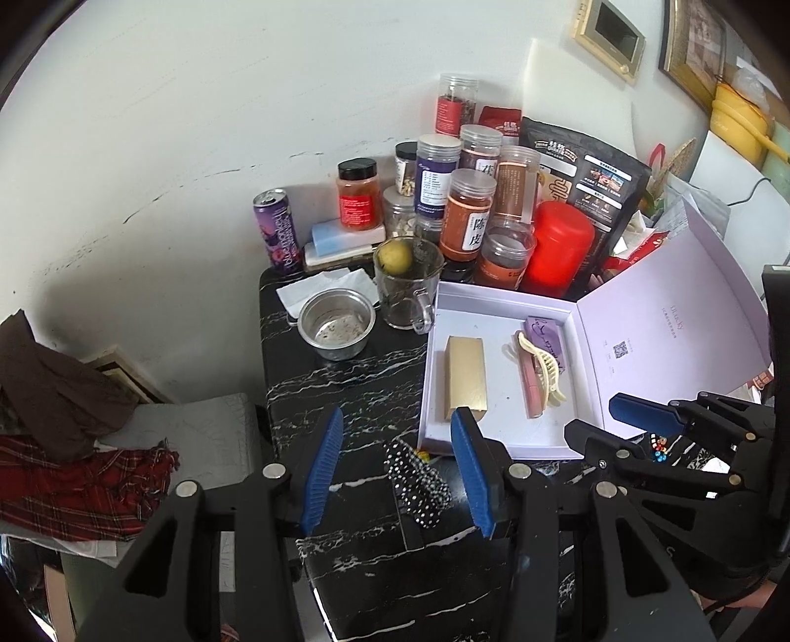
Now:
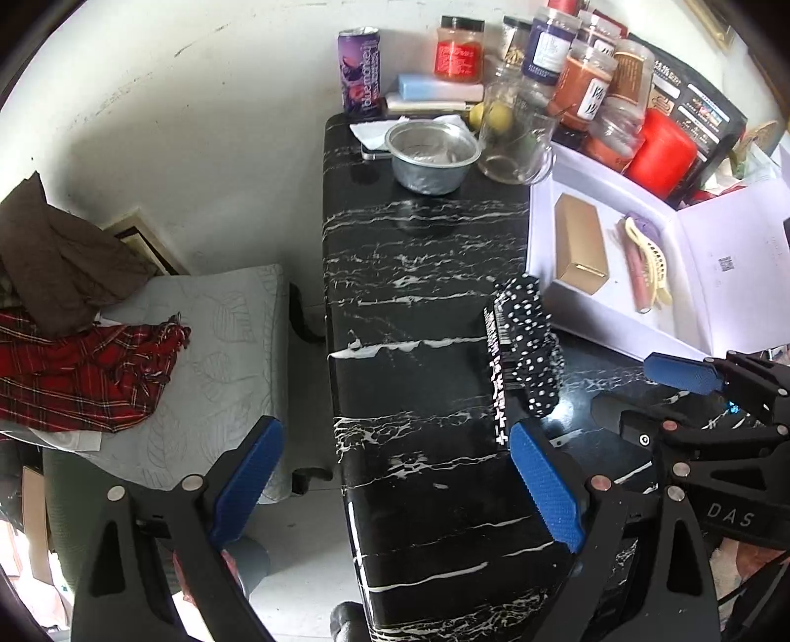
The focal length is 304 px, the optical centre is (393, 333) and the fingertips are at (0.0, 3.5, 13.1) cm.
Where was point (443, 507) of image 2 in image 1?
[374, 587]
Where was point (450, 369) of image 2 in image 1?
[366, 500]
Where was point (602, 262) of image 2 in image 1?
[483, 397]
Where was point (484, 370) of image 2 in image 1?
[389, 497]
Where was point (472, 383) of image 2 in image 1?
[382, 508]
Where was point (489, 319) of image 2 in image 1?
[386, 465]
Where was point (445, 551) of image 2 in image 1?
[382, 615]
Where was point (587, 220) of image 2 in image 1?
[471, 357]
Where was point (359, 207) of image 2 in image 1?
[289, 378]
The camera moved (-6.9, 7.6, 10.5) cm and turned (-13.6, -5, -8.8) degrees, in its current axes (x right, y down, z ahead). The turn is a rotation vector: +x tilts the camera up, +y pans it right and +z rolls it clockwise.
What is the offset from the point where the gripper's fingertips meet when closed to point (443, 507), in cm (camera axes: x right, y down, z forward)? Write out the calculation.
In image 1: (374, 587)
Lens distortion: too large to triangulate
Estimated depth: about 19.0 cm
Right of the camera: about 3.5 cm
Down from the camera: about 12.4 cm
Offset = (right, down, depth) - fingertips = (3.5, 12.4, 19.0) - (0.0, 3.5, 13.1) = (3.5, 8.9, 5.9) cm
Between the fingers? no
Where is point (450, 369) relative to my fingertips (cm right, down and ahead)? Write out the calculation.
In image 1: (366, 500)
Lens distortion: too large to triangulate
Estimated depth: about 22.9 cm
Right of the camera = (x - centre x) * depth / focal length = (450 - 393) * 22.9 / 304 = 4.3 cm
Down from the camera = (y - centre y) * depth / focal length = (369 - 333) * 22.9 / 304 = 2.7 cm
Offset = (right, down, depth) - fingertips = (4.3, 2.7, 22.9) - (0.0, 3.5, 13.1) = (4.3, -0.8, 9.8) cm
Between the fingers? no
